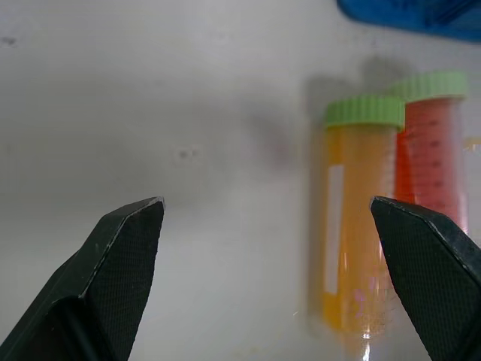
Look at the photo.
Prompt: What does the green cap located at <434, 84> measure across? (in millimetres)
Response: 12 millimetres

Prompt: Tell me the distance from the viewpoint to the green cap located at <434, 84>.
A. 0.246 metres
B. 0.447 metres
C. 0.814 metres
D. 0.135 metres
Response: D

